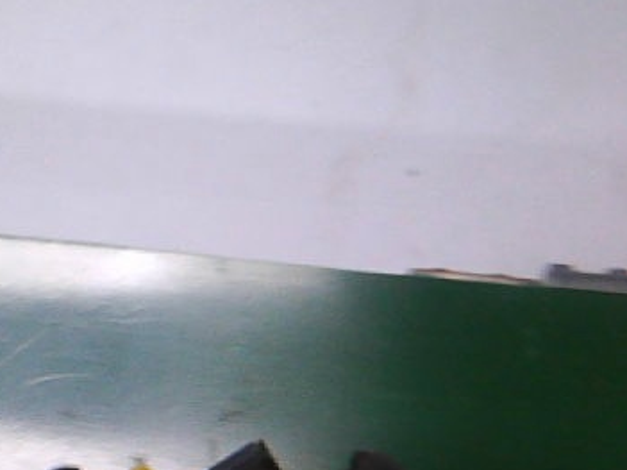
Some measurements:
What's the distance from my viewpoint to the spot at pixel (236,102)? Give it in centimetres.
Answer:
Roughly 31.9 cm
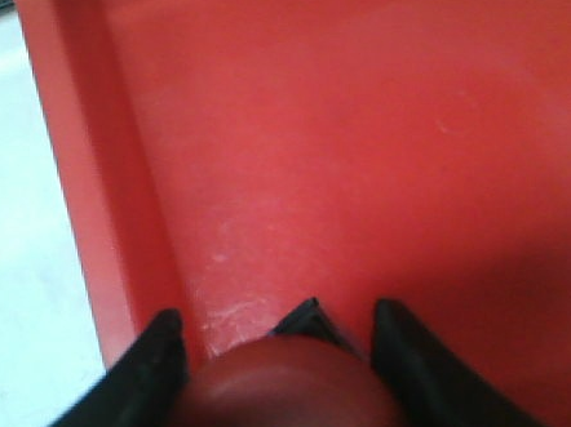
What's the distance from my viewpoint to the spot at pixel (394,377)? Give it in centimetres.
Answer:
Roughly 10.0 cm
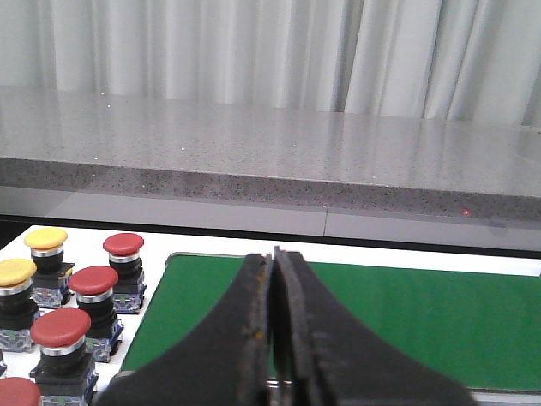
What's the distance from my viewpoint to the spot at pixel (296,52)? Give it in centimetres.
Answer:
Roughly 98.5 cm
